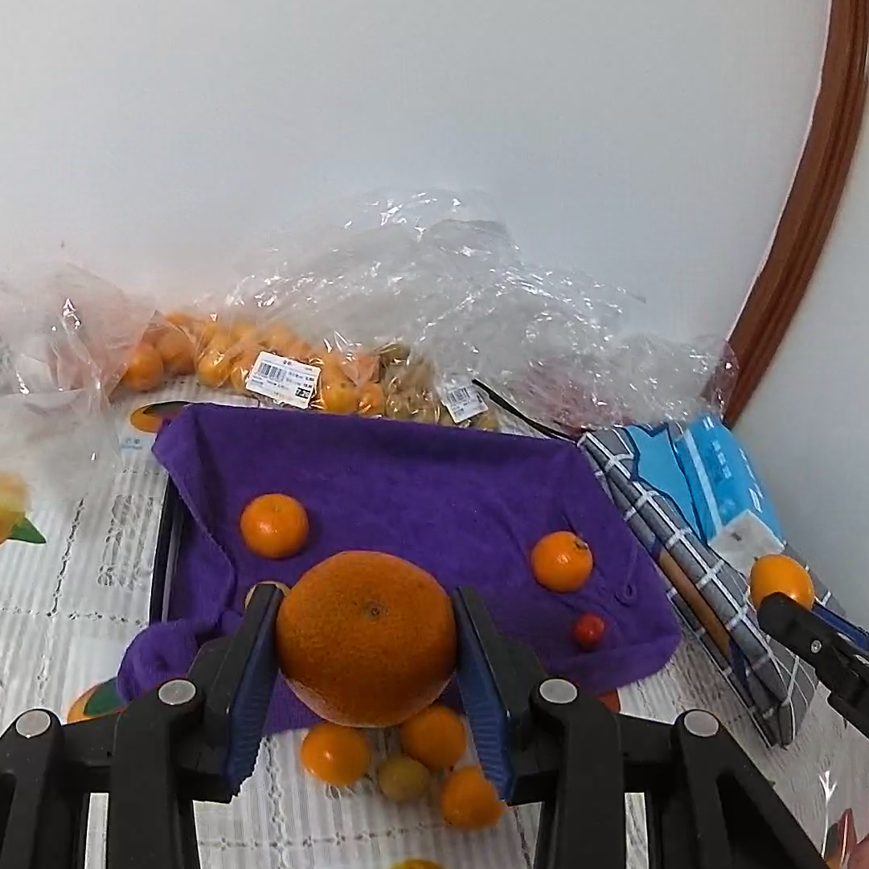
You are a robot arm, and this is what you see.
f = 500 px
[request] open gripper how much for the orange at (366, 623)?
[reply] Roughly 0.039 metres
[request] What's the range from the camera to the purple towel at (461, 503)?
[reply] Roughly 0.370 metres
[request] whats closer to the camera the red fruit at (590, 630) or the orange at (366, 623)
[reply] The orange
